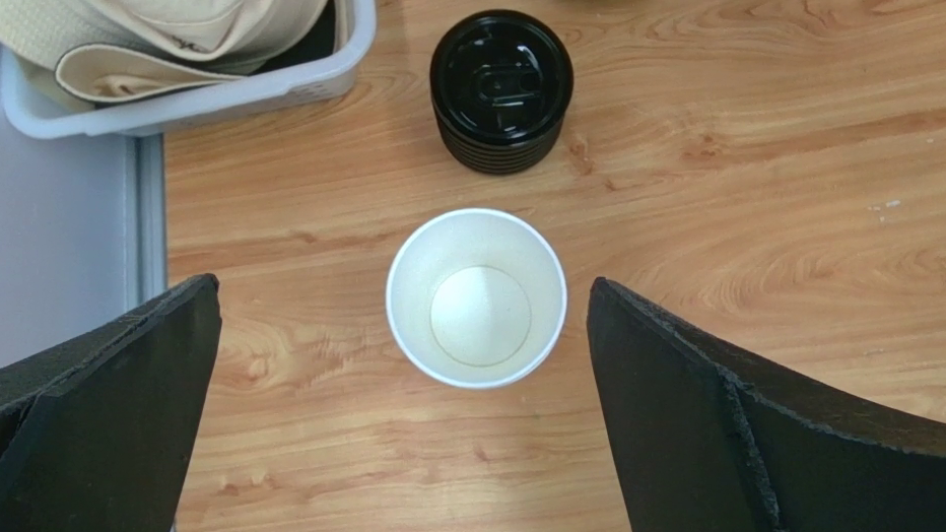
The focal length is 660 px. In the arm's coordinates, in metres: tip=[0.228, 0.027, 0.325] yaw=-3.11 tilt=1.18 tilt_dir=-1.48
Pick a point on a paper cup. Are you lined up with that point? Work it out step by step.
Paper cup: at (475, 297)
Spot straight below the gripper: (465, 370)
Error right in the image ≈ 0.003 m
Error up in the image ≈ 0.048 m
Image right, in the arm's axes = (cos(yaw), sin(yaw)) = (cos(-3.11), sin(-3.11)) = (-1.000, -0.032)
Image up, in the arm's axes = (-sin(yaw), cos(yaw)) = (0.032, -1.000)
Move = error right × image right + error up × image up = 0.003 × (-1.000, -0.032) + 0.048 × (0.032, -1.000) = (-0.001, -0.048) m
New position = tip + move = (0.228, 0.027) + (-0.001, -0.048) = (0.227, -0.021) m
Length of the move = √((-0.001)² + (-0.048)²) = 0.048 m
Lined up (within 0.02 m)? 0.048 ≥ 0.02, so no
